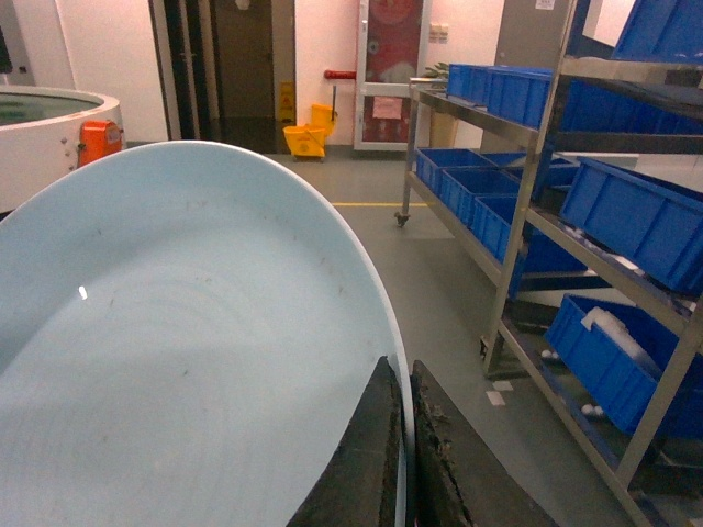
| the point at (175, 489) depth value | 11.2 cm. |
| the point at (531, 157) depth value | 134.2 cm. |
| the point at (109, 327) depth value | 14.0 cm. |
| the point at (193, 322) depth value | 13.3 cm. |
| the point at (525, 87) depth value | 146.3 cm. |
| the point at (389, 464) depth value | 6.9 cm. |
